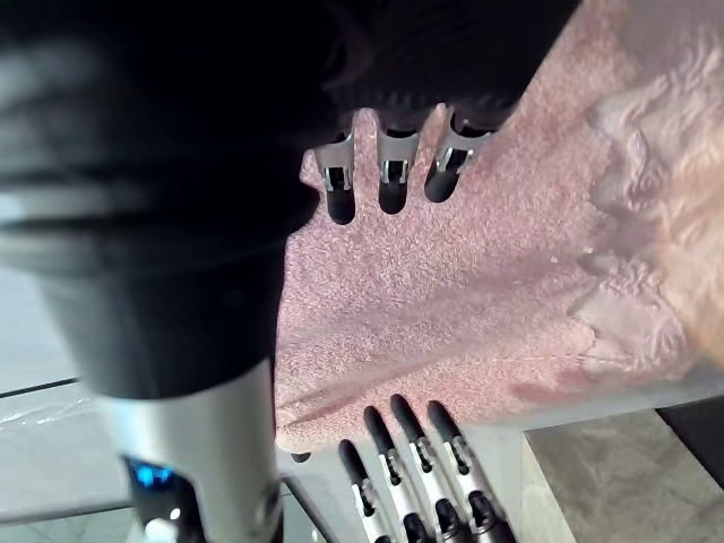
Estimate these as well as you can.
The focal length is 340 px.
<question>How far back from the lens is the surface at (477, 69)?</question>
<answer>Approximately 6.8 centimeters.</answer>
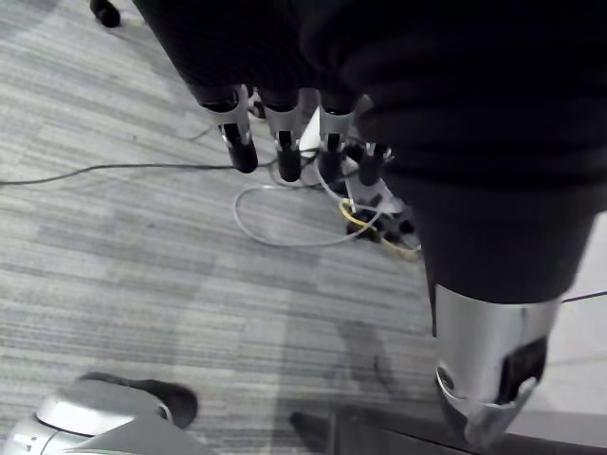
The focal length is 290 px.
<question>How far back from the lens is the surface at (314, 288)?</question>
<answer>Approximately 69.6 centimeters.</answer>
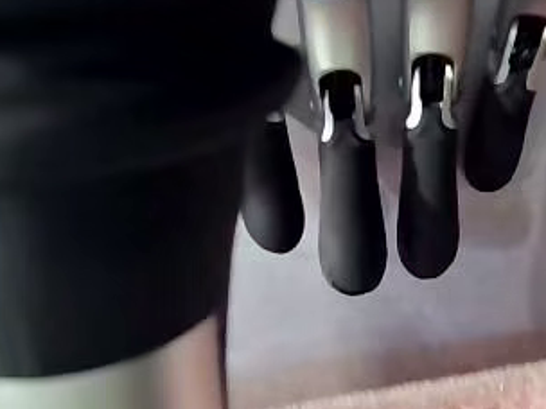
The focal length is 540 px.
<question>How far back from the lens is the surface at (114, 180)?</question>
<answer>Approximately 5.8 centimeters.</answer>
